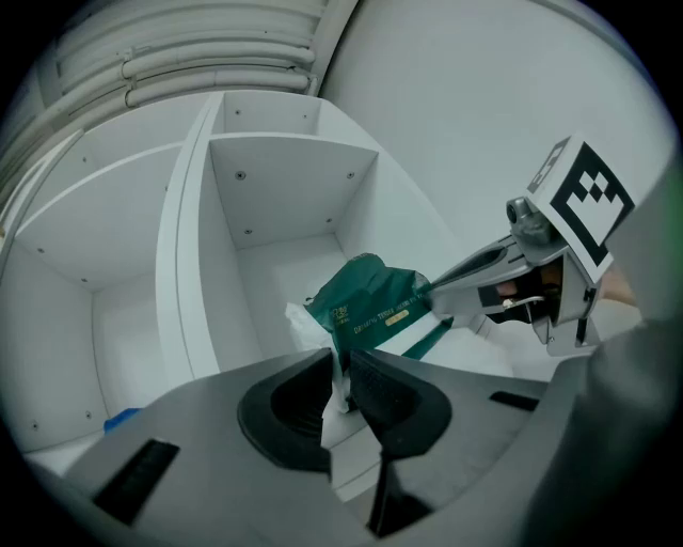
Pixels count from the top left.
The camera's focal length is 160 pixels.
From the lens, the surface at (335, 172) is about 249 millimetres away.
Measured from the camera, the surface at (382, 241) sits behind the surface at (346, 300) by 172 millimetres.
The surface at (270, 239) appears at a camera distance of 341 millimetres.
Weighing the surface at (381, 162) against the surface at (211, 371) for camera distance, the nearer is the surface at (211, 371).
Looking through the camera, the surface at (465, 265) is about 152 millimetres away.
